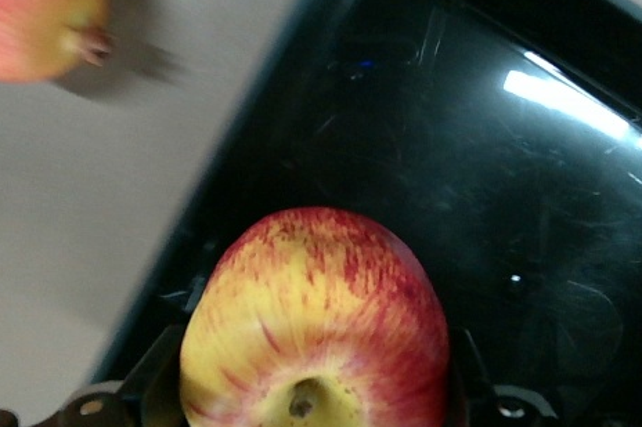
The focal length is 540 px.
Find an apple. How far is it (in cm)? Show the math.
Location: (316, 348)
Edge pixels: (181, 348), (448, 348)
Apparent span = 448 − 181 = 267 px
Physical span ≈ 6.7 cm
Distance = focal length × physical span / apparent span = 540 × 6.7 / 267 = 13.6 cm
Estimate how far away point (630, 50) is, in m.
0.193
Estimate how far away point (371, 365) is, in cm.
12.6
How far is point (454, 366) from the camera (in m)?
0.136
